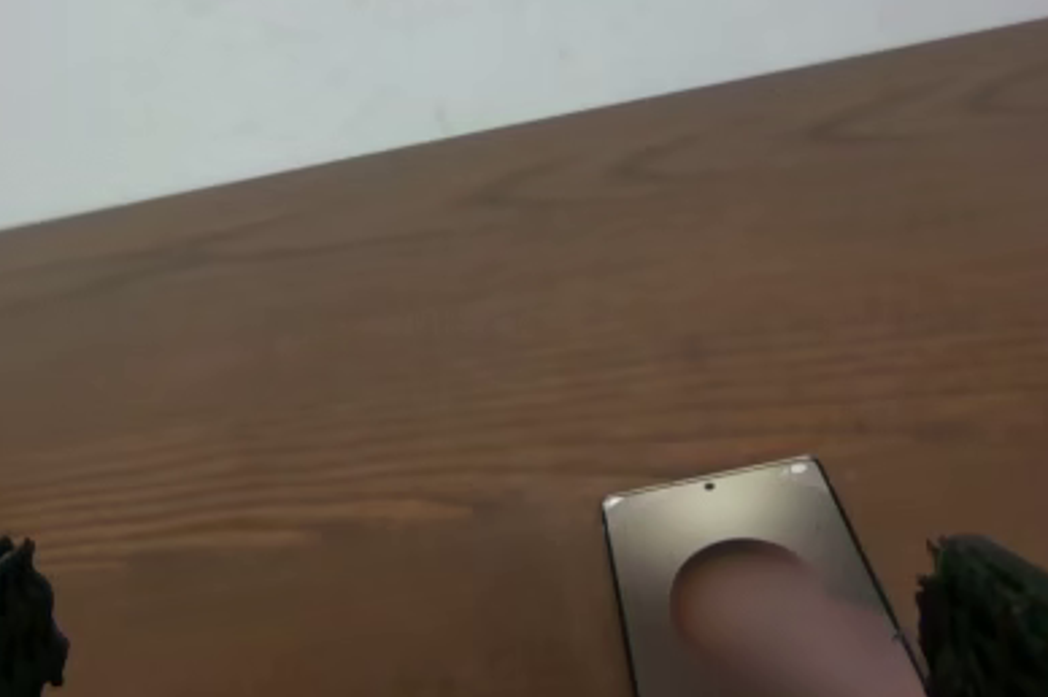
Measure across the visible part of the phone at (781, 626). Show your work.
Real size ≈ 7.7 cm
Endpoints: (630, 654), (888, 607)
Apparent size = sqrt((888 - 630)^2 + (654 - 607)^2) = 262 px
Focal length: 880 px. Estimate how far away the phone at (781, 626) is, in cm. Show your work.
Distance = focal length * real size / apparent size = 880 * 7.7 / 262 = 25.9 cm
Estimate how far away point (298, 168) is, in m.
0.628
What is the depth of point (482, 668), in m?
0.268
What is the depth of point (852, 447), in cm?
31.0
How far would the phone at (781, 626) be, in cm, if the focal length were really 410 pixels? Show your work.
Distance = focal length * real size / apparent size = 410 * 7.7 / 262 = 12.0 cm
